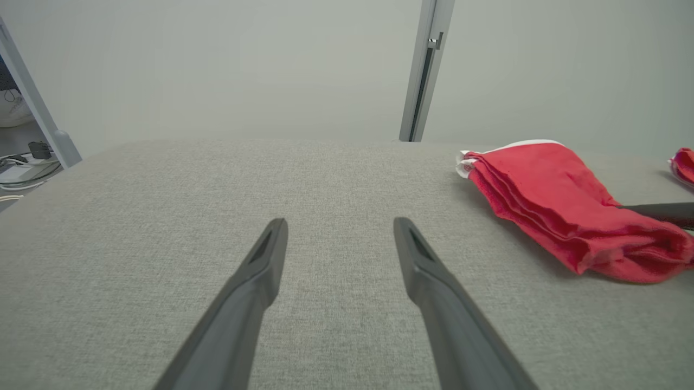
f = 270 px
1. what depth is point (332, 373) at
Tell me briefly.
Roughly 14.7 centimeters from the viewpoint.
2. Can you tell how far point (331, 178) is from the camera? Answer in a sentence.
It's roughly 30.3 centimeters from the lens.
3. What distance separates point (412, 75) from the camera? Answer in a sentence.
It's 65.2 centimeters away.
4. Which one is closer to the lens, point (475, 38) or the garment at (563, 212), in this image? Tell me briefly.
Closer: the garment at (563, 212)
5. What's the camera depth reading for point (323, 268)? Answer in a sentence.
It's 20.0 centimeters away.
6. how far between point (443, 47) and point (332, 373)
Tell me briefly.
Close to 68.7 centimeters.
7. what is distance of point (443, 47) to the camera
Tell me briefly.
Close to 60.3 centimeters.
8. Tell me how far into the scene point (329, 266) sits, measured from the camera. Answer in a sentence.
It's 20.2 centimeters away.
